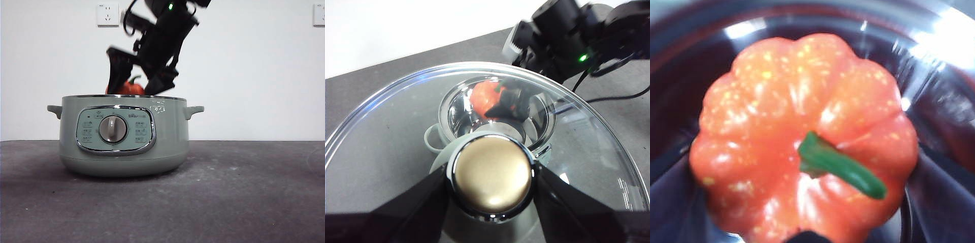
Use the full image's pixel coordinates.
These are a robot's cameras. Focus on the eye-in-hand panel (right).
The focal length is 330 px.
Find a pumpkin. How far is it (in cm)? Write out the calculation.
Position in the image: (804, 138)
Endpoints: (715, 81), (891, 216)
Size in pixels = sqrt((891 - 715)^2 + (216 - 81)^2) = 222 px
Real size: about 7.1 cm
Depth = focal length * real size / size in pixels = 330 * 7.1 / 222 = 10.6 cm
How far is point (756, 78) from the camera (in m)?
0.104
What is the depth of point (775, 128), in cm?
9.9
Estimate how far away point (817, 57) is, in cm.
10.8
